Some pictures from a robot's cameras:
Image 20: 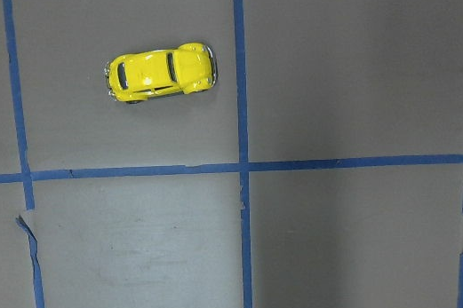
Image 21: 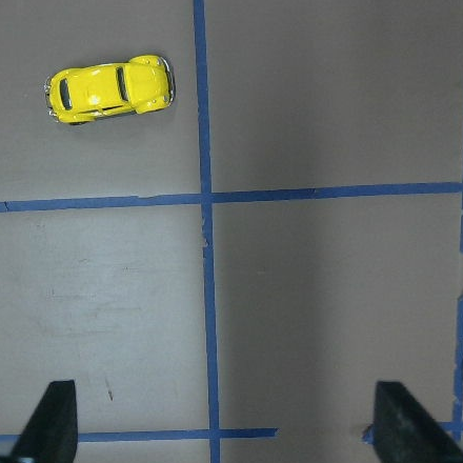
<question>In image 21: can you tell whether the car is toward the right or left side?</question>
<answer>Left</answer>
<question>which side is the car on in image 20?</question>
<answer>Left</answer>
